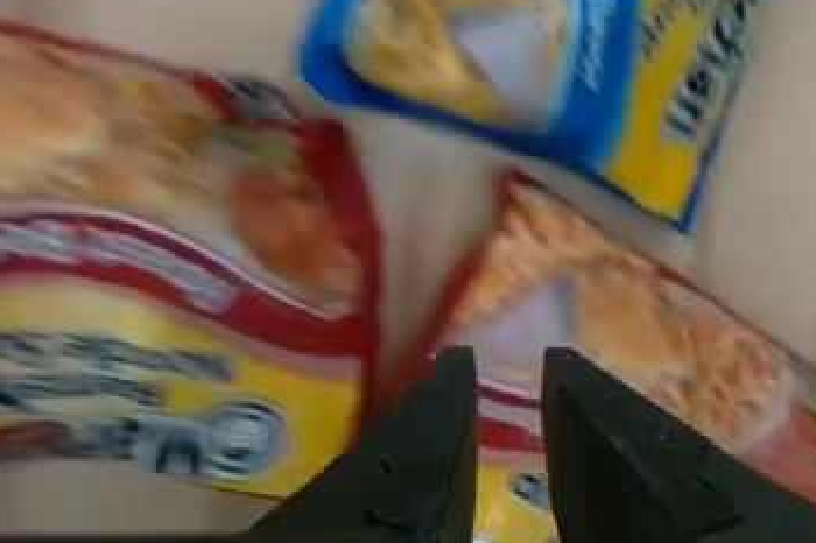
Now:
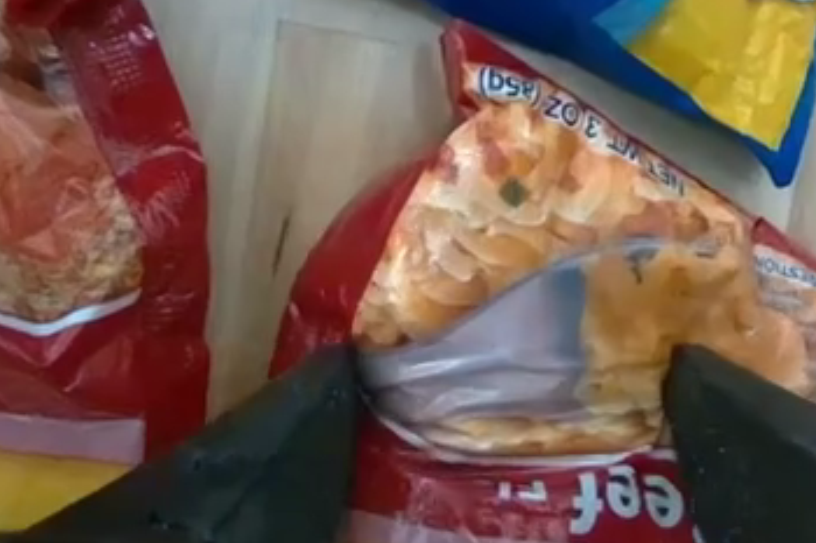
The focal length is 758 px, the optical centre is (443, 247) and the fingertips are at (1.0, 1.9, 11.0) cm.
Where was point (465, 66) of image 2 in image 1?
[511, 185]
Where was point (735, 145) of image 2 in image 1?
[655, 219]
